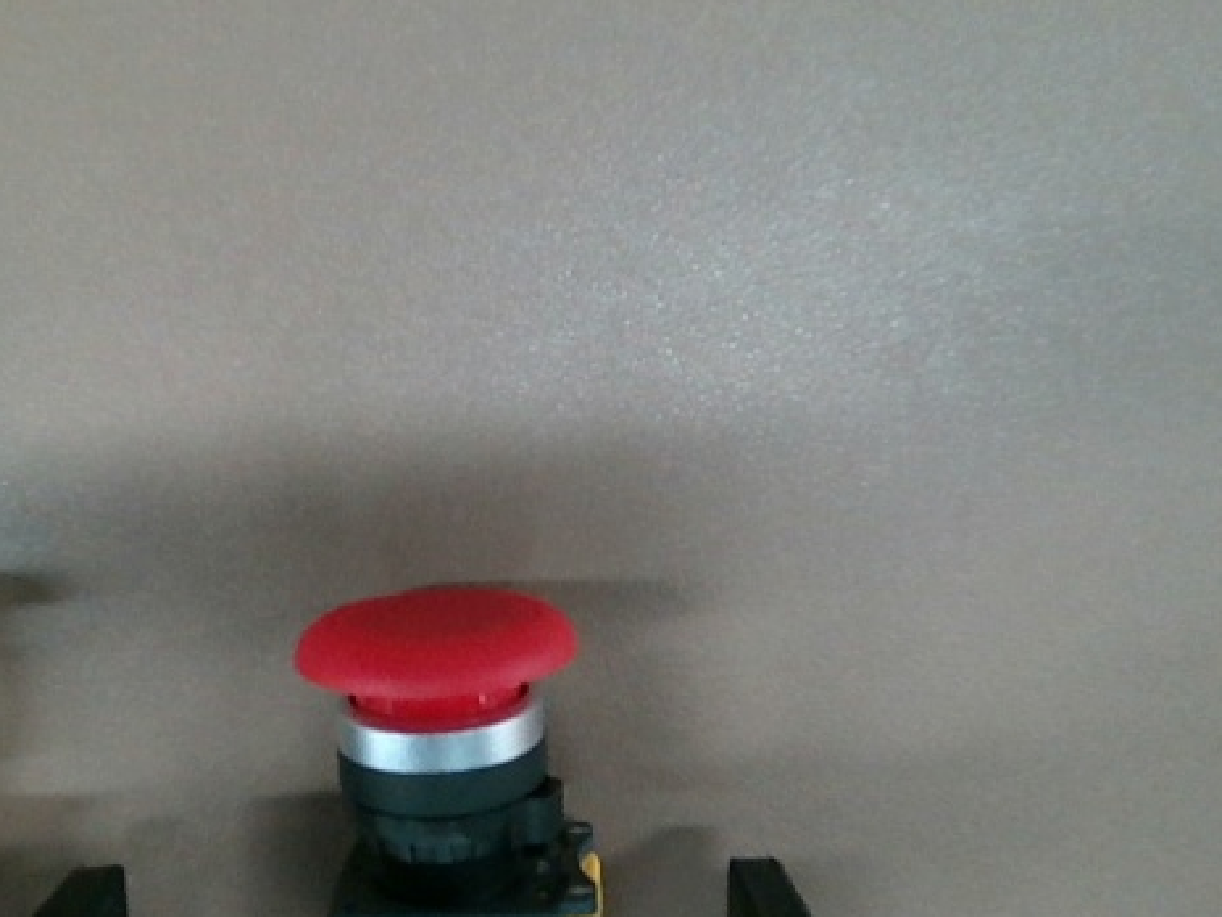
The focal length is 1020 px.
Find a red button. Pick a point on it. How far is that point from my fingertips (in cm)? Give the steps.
Where the fingertips would meet: at (428, 881), depth ≈ 16.4 cm
Red button: at (427, 662), depth ≈ 13.6 cm
Forward = object depth − fingertip depth = 13.6 − 16.4 = -2.8 cm
Right of the fingertips ≈ 0.2 cm
Down from the fingertips ≈ -3.9 cm
Straight-line distance = √(forward² + right² + down²) = √((-2.8)² + 0.2² + (-3.9)²) = 4.8 cm
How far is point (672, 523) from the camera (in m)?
0.160
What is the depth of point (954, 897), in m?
0.163
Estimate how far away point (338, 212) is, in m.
0.157
